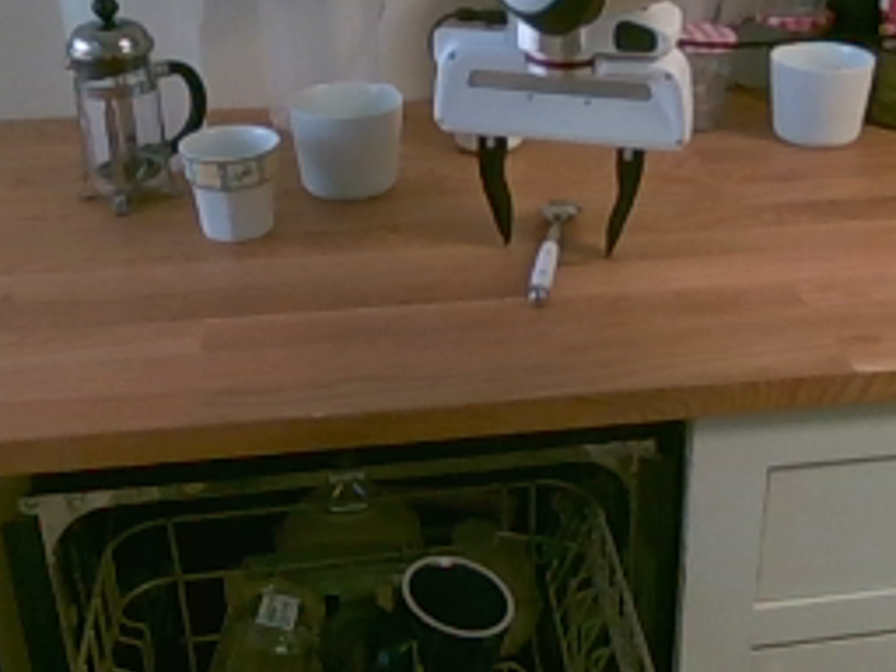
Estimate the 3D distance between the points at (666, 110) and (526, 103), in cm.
10.7
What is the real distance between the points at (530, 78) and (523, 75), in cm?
0.6
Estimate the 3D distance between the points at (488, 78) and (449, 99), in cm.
3.6
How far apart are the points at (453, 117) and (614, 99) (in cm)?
12.9
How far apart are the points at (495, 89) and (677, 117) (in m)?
0.141
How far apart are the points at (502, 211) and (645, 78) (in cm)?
16.9
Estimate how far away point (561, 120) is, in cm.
107.0
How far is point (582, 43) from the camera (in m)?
1.014
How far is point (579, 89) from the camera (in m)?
1.058
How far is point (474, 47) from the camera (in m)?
1.060
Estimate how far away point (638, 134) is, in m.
1.060
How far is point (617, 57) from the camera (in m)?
1.027
